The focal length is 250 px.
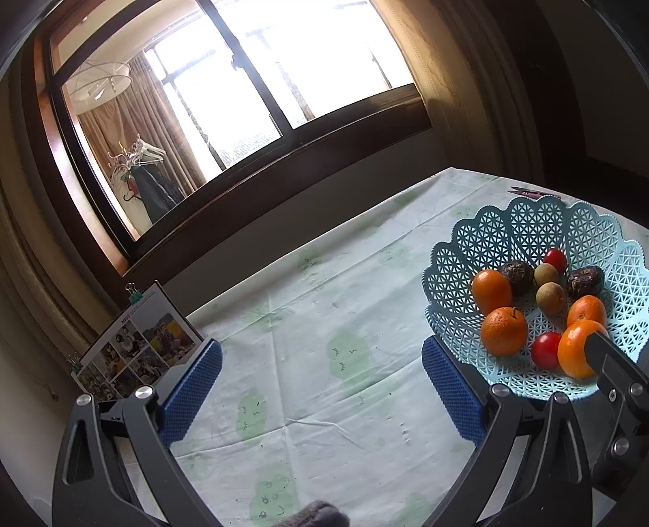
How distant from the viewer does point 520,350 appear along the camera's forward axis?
0.132 m

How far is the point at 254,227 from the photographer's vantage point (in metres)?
0.706

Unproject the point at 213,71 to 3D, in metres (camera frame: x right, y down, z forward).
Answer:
(-0.786, -1.432, 1.265)

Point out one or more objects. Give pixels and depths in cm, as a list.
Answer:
- pale green tablecloth [308, 316]: 31.9 cm

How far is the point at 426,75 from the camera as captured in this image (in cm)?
58.7

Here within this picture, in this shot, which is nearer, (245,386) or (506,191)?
(245,386)

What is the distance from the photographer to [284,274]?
43.2 centimetres

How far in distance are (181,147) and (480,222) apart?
2290mm

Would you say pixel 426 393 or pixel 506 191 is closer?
pixel 426 393

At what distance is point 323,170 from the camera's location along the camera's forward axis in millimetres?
693

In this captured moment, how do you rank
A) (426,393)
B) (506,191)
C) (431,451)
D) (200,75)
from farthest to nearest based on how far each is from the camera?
1. (200,75)
2. (506,191)
3. (426,393)
4. (431,451)

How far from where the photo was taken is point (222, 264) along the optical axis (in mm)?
722

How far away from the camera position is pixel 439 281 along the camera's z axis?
0.653 ft

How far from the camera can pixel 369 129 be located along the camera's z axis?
67.6 cm

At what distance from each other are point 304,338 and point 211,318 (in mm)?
235

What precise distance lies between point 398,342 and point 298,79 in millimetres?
842

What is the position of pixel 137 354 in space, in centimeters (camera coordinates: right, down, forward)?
(-31.2, 14.7, 32.0)

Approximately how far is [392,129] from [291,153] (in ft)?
1.089
